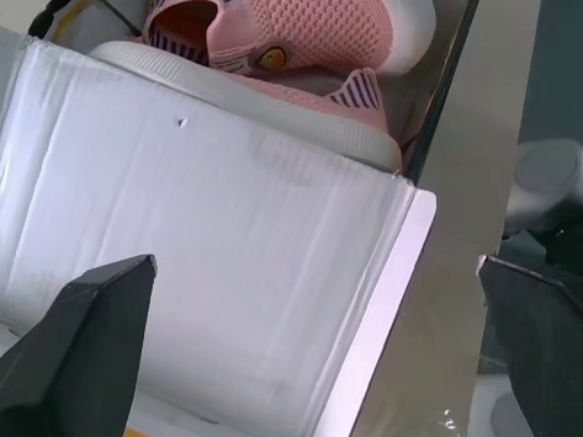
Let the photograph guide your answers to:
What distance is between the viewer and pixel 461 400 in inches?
9.80

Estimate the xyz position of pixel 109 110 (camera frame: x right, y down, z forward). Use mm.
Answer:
(-82, -48, 218)

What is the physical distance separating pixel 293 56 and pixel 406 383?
0.178 m

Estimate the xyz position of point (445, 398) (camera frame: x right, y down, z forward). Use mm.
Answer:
(80, 94, 248)

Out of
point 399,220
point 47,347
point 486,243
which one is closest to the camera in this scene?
point 47,347

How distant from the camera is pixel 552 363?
0.078 m

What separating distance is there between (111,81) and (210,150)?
0.055m

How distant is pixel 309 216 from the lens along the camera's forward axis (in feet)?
0.684

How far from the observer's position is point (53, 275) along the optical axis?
22.3cm

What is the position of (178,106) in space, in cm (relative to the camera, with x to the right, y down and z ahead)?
(-5.0, -4.9, 21.6)

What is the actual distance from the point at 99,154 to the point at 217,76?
0.064 metres

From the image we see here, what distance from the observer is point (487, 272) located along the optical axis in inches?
3.96

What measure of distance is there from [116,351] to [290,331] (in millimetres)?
136

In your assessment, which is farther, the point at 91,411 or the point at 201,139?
the point at 201,139

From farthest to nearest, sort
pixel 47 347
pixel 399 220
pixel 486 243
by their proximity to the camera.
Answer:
pixel 486 243, pixel 399 220, pixel 47 347

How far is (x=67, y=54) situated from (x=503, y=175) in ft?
0.818

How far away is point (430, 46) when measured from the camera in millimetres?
267

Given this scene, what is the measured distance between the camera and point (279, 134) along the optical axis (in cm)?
21.4

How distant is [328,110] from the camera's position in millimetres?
228

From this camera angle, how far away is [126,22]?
251mm

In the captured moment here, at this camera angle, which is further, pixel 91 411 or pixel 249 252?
pixel 249 252

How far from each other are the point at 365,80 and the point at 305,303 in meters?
0.117
